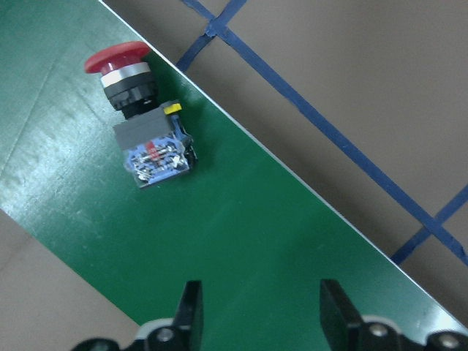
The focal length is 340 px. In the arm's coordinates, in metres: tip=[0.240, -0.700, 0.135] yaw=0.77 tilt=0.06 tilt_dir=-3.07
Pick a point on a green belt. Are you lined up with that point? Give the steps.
Green belt: pixel (241, 234)
Spot straight below the gripper: (258, 255)
Gap right in the image ≈ -0.011 m
Gap up in the image ≈ 0.015 m
Image right, in the arm's axes = (cos(yaw), sin(yaw)) = (cos(0.77), sin(0.77)) = (0.718, 0.696)
Image up, in the arm's axes = (-sin(yaw), cos(yaw)) = (-0.696, 0.718)
Move = gap right × image right + gap up × image up = -0.011 × (0.718, 0.696) + 0.015 × (-0.696, 0.718) = (-0.018, 0.003) m
Target = tip + move = (0.240, -0.700) + (-0.018, 0.003) = (0.222, -0.697) m
Length of the move = √((-0.018)² + 0.003²) = 0.018 m
Lined up (within 0.02 m)? 0.018 < 0.02, so yes
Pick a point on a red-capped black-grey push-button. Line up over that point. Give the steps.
Red-capped black-grey push-button: pixel (147, 129)
Spot straight below the gripper: (258, 255)
Gap right in the image ≈ -0.063 m
Gap up in the image ≈ 0.083 m
Image right, in the arm's axes = (cos(yaw), sin(yaw)) = (cos(0.77), sin(0.77)) = (0.718, 0.696)
Image up, in the arm's axes = (-sin(yaw), cos(yaw)) = (-0.696, 0.718)
Move = gap right × image right + gap up × image up = -0.063 × (0.718, 0.696) + 0.083 × (-0.696, 0.718) = (-0.103, 0.016) m
Target = tip + move = (0.240, -0.700) + (-0.103, 0.016) = (0.137, -0.684) m
Length of the move = √((-0.103)² + 0.016²) = 0.104 m
Already lined up (within 0.02 m)? 0.104 ≥ 0.02, so no
